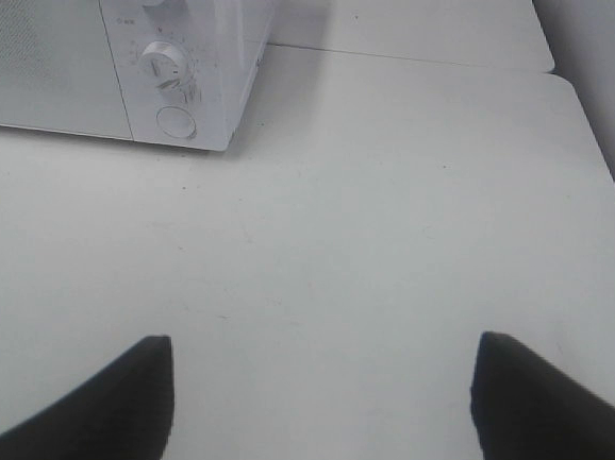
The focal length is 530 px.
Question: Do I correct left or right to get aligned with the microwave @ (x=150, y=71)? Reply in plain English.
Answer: With respect to the fingers, the microwave is located on the left.

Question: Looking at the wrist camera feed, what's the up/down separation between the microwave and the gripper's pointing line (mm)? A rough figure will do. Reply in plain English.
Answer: The TCP, moving up or down in the tool frame to center on the microwave, needs to go 40 mm up.

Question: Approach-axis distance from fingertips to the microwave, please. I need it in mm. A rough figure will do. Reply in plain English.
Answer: Looking down the gripper's axis, the fingertips are behind the microwave by 366 mm.

